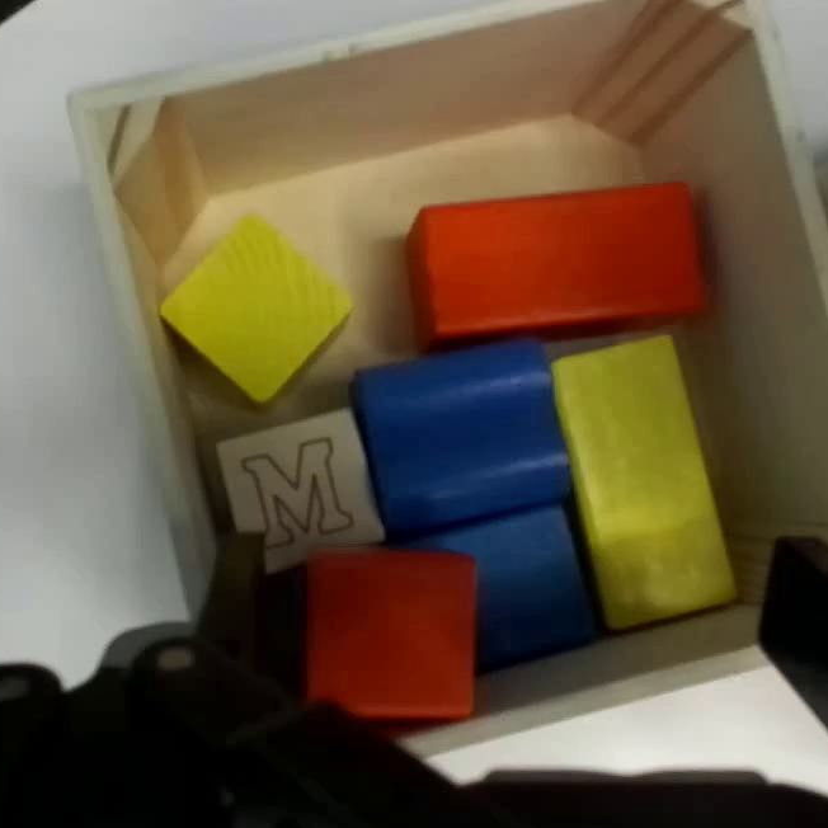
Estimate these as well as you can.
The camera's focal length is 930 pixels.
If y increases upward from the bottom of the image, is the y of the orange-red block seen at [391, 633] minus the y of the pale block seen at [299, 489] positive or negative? negative
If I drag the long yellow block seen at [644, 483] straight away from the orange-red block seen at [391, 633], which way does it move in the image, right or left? right
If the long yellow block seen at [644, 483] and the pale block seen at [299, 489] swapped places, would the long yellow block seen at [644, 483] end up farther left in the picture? yes
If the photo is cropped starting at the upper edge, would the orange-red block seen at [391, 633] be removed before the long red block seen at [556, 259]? no
